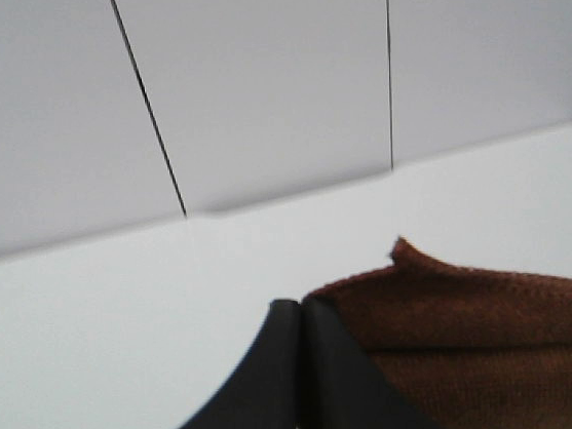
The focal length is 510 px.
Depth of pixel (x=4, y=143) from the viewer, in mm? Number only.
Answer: 758
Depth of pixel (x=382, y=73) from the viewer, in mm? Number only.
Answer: 842
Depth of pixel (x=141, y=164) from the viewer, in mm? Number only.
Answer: 830
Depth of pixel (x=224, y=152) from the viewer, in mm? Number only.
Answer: 853
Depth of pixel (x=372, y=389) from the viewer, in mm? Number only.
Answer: 80
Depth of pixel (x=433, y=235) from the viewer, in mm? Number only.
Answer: 840
